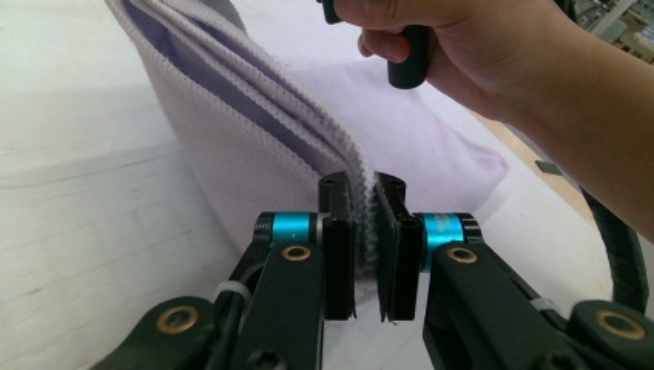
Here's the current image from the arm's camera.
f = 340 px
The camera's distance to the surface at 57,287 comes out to 5.8 inches.
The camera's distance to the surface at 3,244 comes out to 5.9 inches.
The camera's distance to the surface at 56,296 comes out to 5.7 inches.
